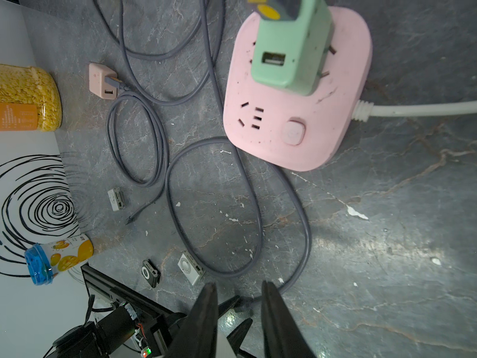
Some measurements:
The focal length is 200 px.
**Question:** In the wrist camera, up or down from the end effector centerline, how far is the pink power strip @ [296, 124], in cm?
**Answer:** Up: 5.7 centimeters

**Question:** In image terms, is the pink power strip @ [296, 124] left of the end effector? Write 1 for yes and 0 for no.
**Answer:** 0

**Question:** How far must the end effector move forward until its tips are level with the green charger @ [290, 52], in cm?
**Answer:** 4.5 centimeters

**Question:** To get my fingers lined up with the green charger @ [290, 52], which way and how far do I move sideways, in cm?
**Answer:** Right: 2.3 centimeters

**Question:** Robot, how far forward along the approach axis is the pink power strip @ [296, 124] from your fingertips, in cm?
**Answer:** 7.8 centimeters

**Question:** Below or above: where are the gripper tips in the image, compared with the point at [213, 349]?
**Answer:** Above

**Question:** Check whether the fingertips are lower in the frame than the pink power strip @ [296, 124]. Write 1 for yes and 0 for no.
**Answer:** 1

